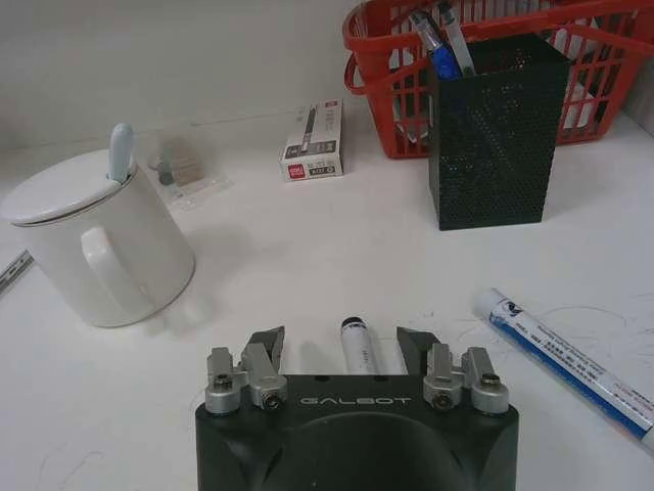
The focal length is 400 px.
Does the small box near 314,153 lie beyond 20 cm of the camera? True or false?
True
Tell me which of the point at 167,104 and the blue-and-white pen near 567,360 is more distant from the lens.
point at 167,104
Depth comparison between the point at 601,304 and the point at 17,268: which is farther?
point at 17,268
Would you say the point at 27,393 or the point at 223,21 is farther from the camera?
point at 223,21
distance from camera to the point at 643,212? (in centimetres) Number only.
27.2
Distance, the point at 27,393 to the small box near 314,153? (in centimetres) Number only.
28.4
What's the z-distance of the point at 489,47 from the camera? (in centimetres) Number only.
28.1
